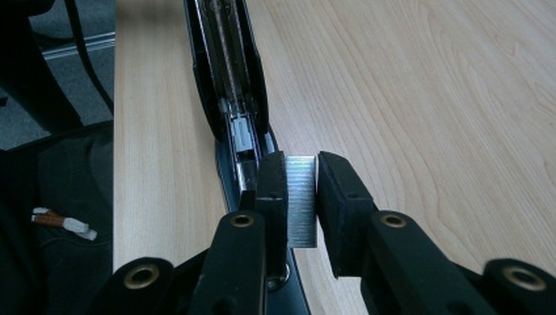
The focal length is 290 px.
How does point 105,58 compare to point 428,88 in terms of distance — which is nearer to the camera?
point 428,88

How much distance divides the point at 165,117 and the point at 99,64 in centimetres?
109.9

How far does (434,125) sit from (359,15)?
162mm

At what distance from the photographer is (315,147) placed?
25.4 cm

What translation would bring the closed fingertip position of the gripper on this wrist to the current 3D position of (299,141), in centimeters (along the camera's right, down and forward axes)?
(1.1, -2.1, 14.5)

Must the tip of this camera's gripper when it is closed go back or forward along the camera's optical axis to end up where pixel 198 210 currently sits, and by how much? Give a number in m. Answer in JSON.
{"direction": "forward", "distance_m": 0.118}

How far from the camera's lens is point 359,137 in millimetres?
257

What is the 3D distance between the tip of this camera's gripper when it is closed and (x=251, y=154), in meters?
0.101

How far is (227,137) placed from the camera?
22.1 centimetres

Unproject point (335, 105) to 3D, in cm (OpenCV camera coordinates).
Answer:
(5.5, -4.9, 27.4)

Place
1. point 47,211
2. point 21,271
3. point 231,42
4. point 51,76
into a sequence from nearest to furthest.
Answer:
point 231,42 → point 21,271 → point 47,211 → point 51,76

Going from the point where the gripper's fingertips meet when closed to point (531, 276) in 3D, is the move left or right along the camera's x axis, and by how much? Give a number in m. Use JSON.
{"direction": "right", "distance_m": 0.041}

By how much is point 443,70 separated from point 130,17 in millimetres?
360

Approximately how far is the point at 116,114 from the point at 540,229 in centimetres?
37.4

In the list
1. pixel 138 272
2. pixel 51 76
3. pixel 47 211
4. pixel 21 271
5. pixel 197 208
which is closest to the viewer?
pixel 138 272

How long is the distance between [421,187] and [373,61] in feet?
0.468

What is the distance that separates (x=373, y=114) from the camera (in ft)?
0.878

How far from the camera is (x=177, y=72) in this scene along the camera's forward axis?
0.299 metres

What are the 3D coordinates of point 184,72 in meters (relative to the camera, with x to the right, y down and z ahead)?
(-0.098, -0.088, 0.299)

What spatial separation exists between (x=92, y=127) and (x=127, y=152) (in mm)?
254

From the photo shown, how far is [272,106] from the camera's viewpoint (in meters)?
0.276

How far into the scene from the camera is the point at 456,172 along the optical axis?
0.238 metres

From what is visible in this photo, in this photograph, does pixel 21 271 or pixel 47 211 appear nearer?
pixel 21 271

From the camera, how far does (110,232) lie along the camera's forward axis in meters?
0.318

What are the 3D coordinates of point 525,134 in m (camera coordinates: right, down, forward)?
(0.221, -0.020, 0.252)

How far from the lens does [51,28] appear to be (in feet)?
4.034

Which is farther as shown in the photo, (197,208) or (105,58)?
(105,58)
